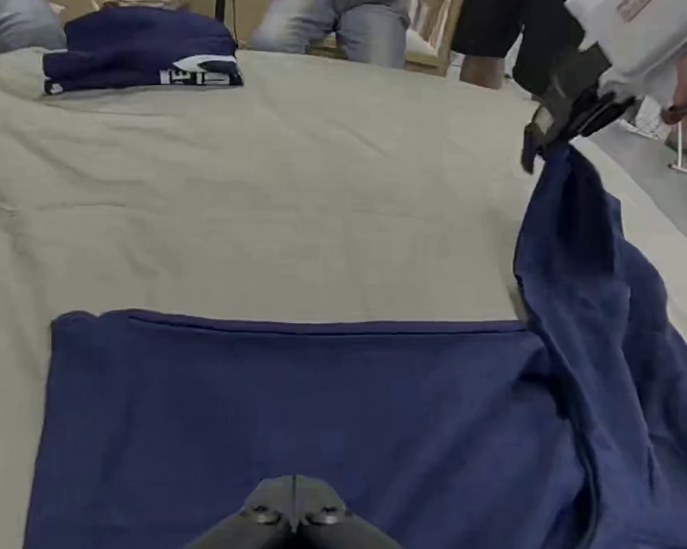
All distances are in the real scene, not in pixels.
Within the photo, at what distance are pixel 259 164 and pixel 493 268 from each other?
0.866ft

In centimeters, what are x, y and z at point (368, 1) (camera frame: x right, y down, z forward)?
(8.3, -74.3, 108.8)

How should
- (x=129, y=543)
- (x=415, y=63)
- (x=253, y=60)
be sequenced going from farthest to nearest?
(x=415, y=63), (x=253, y=60), (x=129, y=543)

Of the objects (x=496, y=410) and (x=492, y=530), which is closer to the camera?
(x=492, y=530)

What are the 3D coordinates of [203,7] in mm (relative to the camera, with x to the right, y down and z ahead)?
(-505, -1019, 1460)

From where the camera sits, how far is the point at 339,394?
0.26 meters

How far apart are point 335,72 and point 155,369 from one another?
2.267 ft

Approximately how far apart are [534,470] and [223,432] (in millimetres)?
187

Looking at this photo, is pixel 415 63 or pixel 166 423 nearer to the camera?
pixel 166 423

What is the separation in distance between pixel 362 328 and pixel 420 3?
1.44 m

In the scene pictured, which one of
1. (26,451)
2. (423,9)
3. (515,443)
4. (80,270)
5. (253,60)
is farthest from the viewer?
(423,9)

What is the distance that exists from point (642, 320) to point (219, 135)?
491 millimetres

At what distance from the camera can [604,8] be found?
276 mm

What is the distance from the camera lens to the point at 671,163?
2606 millimetres

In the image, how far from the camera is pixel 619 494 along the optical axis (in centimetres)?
23.1

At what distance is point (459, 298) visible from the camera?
373mm

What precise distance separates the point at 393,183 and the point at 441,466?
0.33 m

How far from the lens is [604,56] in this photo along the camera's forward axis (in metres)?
0.28

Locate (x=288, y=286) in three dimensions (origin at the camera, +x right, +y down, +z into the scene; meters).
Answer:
(-0.042, 0.009, 0.341)

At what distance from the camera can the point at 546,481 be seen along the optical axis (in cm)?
23.8

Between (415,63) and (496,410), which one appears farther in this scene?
(415,63)

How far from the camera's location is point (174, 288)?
1.038 feet

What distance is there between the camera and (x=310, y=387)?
26.3 centimetres
